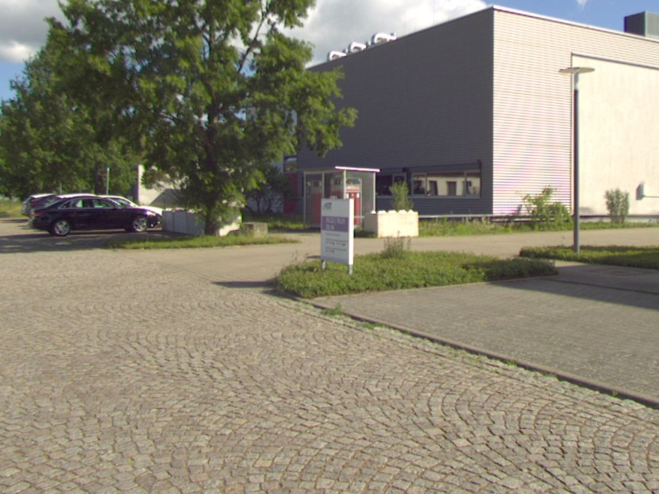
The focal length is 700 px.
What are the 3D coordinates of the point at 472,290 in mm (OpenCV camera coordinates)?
(2015, 594, 9804)

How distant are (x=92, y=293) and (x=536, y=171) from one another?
22.0m

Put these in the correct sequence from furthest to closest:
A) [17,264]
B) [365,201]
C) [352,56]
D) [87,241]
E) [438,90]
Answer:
[352,56], [438,90], [365,201], [87,241], [17,264]

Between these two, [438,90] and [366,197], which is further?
[438,90]

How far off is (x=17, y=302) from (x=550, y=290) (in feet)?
23.7

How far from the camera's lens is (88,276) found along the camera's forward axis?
12487 mm

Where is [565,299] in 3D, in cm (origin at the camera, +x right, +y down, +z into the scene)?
(303, 66, 890)

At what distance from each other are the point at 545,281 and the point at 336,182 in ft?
48.3

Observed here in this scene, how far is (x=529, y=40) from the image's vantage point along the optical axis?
2793 centimetres

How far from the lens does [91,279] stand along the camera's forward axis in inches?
474

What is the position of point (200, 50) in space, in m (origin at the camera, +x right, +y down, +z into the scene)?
(-3.51, -5.20, 18.67)

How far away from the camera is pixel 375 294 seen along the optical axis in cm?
948

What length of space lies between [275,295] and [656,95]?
28954 mm

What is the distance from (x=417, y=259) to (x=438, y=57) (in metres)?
20.0

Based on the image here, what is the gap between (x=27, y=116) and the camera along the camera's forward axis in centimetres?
4593

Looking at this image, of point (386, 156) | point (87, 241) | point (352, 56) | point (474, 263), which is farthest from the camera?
point (352, 56)

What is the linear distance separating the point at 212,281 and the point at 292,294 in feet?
7.00

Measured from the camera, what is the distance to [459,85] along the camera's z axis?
2848 centimetres

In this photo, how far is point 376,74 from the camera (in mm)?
33757

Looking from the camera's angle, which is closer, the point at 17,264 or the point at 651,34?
the point at 17,264

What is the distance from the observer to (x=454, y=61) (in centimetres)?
2888

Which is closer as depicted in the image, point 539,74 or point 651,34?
point 539,74

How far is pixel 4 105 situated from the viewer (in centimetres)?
4220
